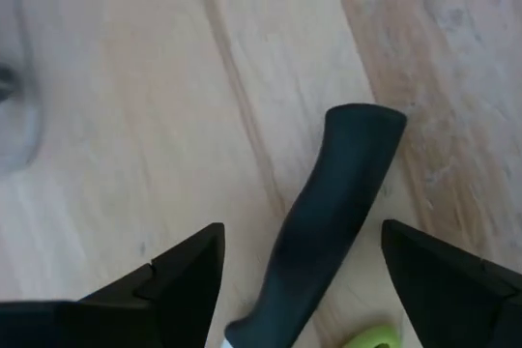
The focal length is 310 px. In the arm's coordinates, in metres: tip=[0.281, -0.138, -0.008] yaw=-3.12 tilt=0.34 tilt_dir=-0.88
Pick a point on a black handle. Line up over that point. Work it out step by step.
Black handle: pixel (364, 127)
Where the gripper would land: (301, 232)
Gap right in the image: about 0.020 m
Gap up in the image: about 0.035 m
Image right, in the arm's axes = (cos(yaw), sin(yaw)) = (cos(-3.12), sin(-3.12)) = (-1.000, -0.022)
Image up, in the arm's axes = (-sin(yaw), cos(yaw)) = (0.022, -1.000)
Move = gap right * image right + gap up * image up = 0.020 * (-1.000, -0.022) + 0.035 * (0.022, -1.000) = (-0.019, -0.035) m
Target = tip + move = (0.281, -0.138) + (-0.019, -0.035) = (0.262, -0.173) m
Length of the move = sqrt((-0.019)^2 + (-0.035)^2) = 0.040 m
Lined up before moving (within 0.02 m)? 0.040 >= 0.02, so no
